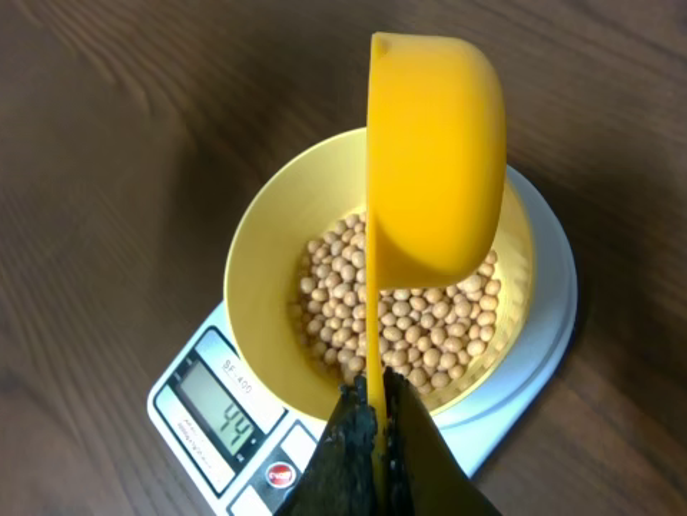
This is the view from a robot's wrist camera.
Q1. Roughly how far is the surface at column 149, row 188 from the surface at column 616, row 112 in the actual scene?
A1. 313 millimeters

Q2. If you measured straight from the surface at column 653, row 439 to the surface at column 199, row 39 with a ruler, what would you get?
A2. 424 millimeters

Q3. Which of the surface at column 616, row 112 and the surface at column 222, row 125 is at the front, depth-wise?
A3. the surface at column 616, row 112

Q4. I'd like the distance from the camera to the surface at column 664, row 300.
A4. 210 millimeters

